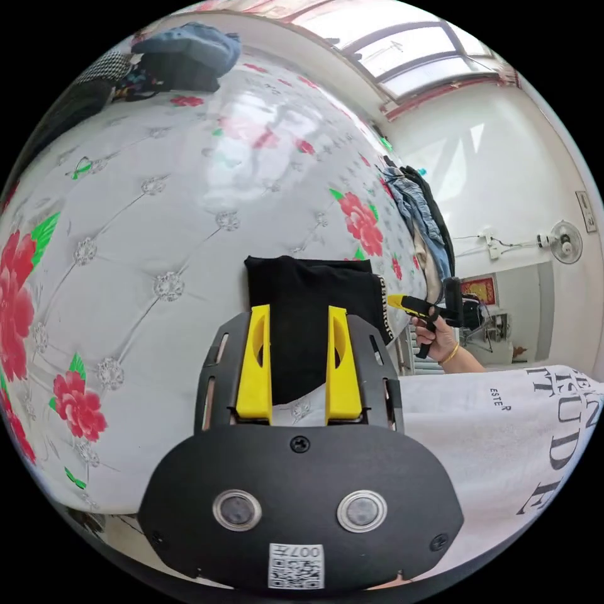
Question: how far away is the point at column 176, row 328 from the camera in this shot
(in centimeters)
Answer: Close to 17.3 cm.

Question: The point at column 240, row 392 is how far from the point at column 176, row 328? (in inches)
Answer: Looks like 6.4 in.

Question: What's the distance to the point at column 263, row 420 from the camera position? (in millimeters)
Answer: It's roughly 61 mm from the lens.

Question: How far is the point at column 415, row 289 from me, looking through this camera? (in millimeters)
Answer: Roughly 715 mm from the viewpoint.

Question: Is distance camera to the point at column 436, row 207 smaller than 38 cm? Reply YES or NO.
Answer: NO

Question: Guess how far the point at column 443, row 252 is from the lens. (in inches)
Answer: Depth: 32.5 in.

